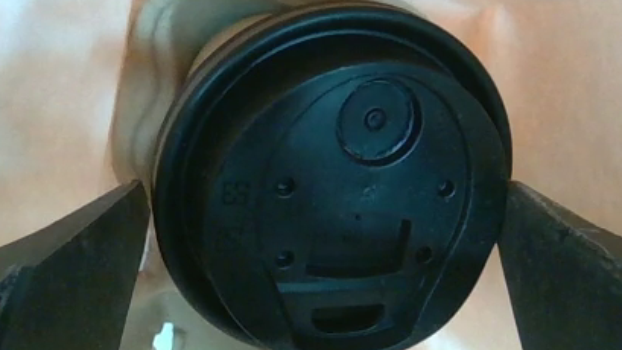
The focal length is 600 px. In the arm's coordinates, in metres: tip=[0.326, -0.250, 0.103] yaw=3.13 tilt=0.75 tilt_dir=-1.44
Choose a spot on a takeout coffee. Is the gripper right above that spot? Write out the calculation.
Takeout coffee: at (333, 177)
Where the gripper would land: (318, 198)
Gap right in the image ≈ 0.005 m
Gap up in the image ≈ 0.009 m
Image right, in the arm's axes = (cos(yaw), sin(yaw)) = (cos(3.13), sin(3.13)) = (-1.000, 0.012)
Image up, in the arm's axes = (-sin(yaw), cos(yaw)) = (-0.012, -1.000)
Move = gap right × image right + gap up × image up = 0.005 × (-1.000, 0.012) + 0.009 × (-0.012, -1.000) = (-0.005, -0.009) m
Target = tip + move = (0.326, -0.250) + (-0.005, -0.009) = (0.321, -0.259) m
Distance to move = √((-0.005)² + (-0.009)²) = 0.010 m
Lined up (within 0.02 m)? 0.010 < 0.02, so yes
